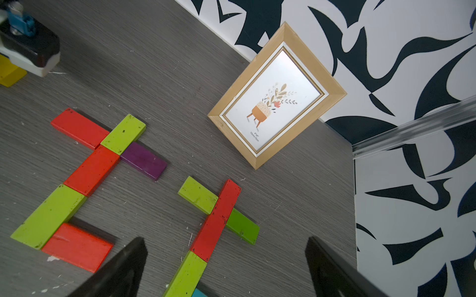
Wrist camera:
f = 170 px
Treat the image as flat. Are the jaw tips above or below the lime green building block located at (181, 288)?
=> above
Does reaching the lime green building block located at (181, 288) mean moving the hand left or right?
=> left
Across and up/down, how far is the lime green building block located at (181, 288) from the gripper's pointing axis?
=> 62 mm to the left / 154 mm down
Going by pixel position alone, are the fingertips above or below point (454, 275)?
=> above
